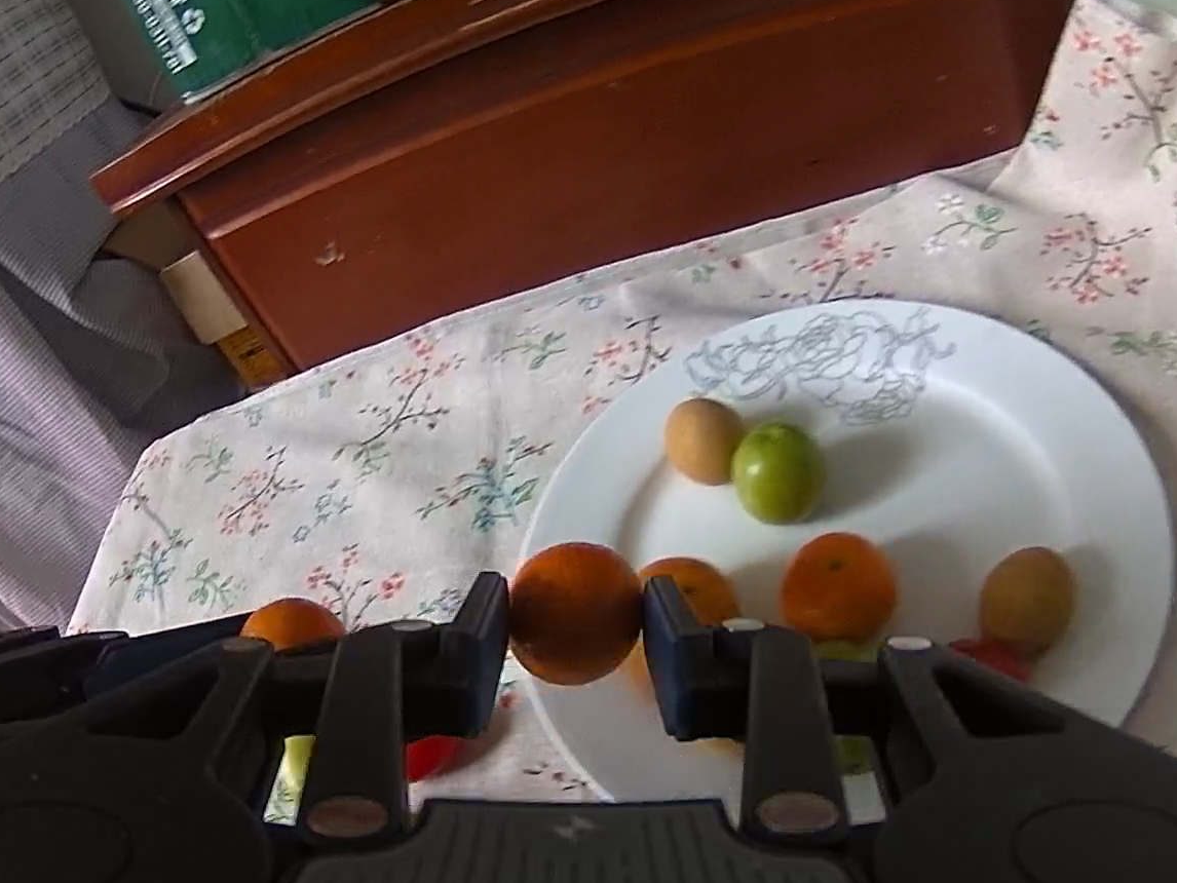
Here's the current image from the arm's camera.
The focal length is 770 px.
### Which direction in the image, down or up, should the tangerine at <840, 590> be moved toward the white plate at <966, 442>?
up

### When the green fruit at <777, 469> is moved to the white plate at <966, 442>, does it go right or left in the photo?
right

### Which direction must the tangerine be moved, horizontally, to be centred in the photograph?
left

